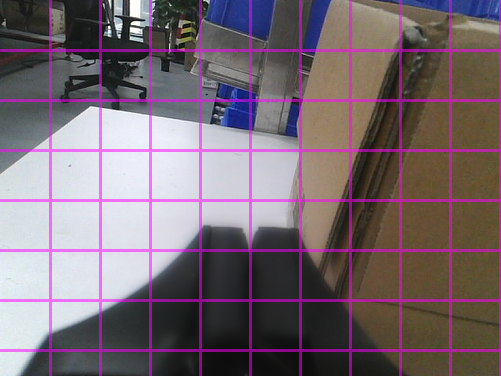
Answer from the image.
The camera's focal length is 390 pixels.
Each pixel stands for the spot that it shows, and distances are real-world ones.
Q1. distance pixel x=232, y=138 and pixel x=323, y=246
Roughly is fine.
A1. 501 mm

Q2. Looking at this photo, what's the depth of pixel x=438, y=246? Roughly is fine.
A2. 175 mm

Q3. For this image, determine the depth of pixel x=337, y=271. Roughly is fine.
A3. 197 mm

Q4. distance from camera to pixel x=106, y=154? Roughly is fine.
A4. 563 mm

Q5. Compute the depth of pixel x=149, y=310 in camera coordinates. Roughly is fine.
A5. 70 mm

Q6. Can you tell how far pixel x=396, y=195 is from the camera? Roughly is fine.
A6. 159 mm

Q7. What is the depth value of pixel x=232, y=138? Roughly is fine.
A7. 696 mm

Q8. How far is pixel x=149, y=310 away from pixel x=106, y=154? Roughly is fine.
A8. 527 mm

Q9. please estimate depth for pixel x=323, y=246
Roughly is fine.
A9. 210 mm

